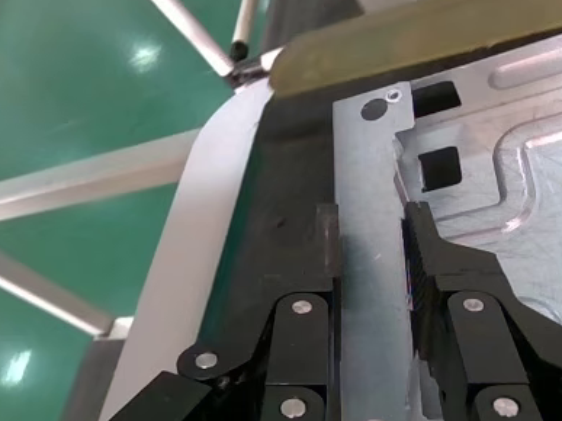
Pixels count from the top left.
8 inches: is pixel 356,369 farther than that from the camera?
no
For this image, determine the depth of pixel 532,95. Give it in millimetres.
Estimated at 212 millimetres.
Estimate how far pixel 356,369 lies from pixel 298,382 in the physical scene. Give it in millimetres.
About 48 millimetres apart.
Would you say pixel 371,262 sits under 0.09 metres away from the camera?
no
